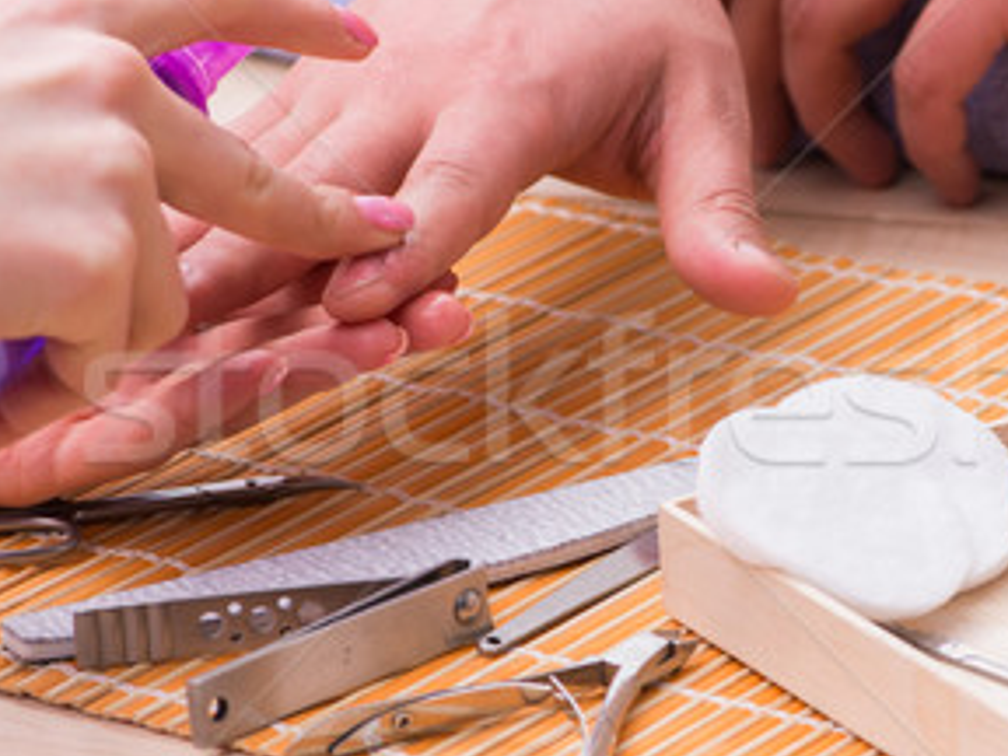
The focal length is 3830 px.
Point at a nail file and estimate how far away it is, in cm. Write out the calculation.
Location: (393, 558)
Edge pixels: (1, 635), (694, 481)
Size in pixels = √((694 - 1)² + (635 - 481)²) = 710 px
Physical size ≈ 15.8 cm
Distance from the camera = focal length × physical size / size in pixels = 3830 × 15.8 / 710 = 85.2 cm
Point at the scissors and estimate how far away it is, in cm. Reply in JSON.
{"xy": [75, 516], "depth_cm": 87.5}
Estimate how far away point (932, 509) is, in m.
0.794
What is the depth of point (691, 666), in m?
0.810
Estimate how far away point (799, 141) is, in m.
1.104
